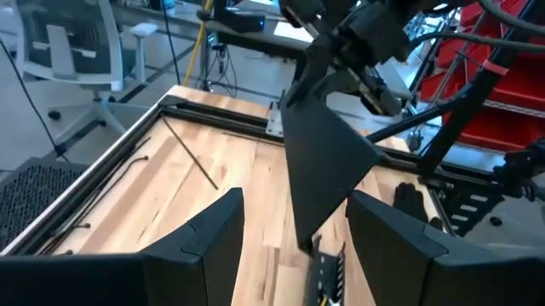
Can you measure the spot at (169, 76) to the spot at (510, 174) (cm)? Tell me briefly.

About 267 cm, straight-line.

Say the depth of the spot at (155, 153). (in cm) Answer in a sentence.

It's roughly 62 cm from the lens.

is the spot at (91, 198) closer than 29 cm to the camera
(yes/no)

no

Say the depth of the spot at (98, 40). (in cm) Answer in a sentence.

The spot at (98, 40) sits about 142 cm away.

